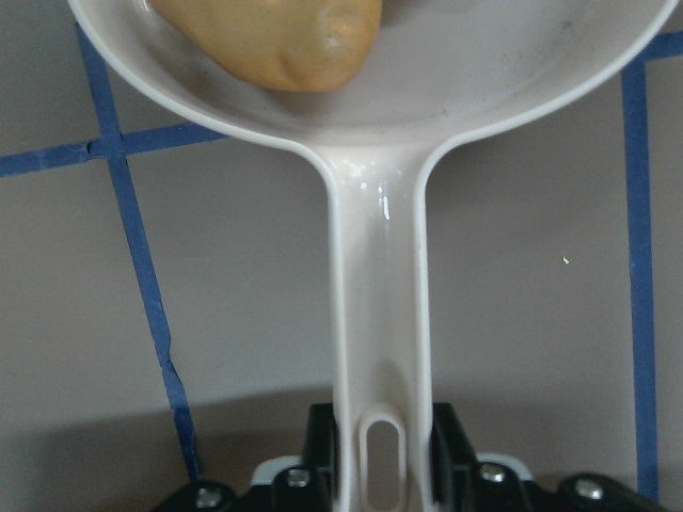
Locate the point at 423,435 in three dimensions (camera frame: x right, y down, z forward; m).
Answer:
(0.024, 0.053, 0.148)

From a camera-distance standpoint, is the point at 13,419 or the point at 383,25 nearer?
the point at 383,25

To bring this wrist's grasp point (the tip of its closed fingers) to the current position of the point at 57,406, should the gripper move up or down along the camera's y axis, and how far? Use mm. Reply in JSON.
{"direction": "down", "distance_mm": 25}

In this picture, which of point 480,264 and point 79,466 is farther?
point 79,466

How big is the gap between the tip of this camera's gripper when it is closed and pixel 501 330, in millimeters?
103

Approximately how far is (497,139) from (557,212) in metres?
0.043

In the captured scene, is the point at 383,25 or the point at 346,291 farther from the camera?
the point at 383,25

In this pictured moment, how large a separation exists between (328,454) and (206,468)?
0.567 ft

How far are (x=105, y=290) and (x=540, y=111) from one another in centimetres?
21.9

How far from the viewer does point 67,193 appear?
0.245 m

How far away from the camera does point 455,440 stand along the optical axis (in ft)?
0.435

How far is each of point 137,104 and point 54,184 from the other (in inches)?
2.34

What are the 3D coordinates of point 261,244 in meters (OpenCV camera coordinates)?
(-0.039, -0.006, 0.241)

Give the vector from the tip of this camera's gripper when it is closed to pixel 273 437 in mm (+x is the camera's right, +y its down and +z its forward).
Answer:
(-49, 38, 103)

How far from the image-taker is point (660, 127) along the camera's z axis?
0.210 m

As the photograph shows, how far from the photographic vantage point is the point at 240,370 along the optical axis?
0.843 ft

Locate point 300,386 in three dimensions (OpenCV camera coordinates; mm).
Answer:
(-22, 66, 255)

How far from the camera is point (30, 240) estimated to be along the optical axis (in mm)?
253

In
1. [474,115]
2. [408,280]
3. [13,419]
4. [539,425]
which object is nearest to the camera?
[408,280]

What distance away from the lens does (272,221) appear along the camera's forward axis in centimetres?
23.8

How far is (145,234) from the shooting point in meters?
0.246

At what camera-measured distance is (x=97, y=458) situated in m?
0.278

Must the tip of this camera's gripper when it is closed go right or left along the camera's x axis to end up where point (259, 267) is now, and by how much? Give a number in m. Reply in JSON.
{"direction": "left", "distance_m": 0.053}

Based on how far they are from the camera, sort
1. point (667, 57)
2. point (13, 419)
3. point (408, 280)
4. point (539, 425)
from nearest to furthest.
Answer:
point (408, 280)
point (667, 57)
point (539, 425)
point (13, 419)

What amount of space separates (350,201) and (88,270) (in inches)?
6.51

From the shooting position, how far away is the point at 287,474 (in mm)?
114

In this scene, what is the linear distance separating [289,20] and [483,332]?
0.161 meters
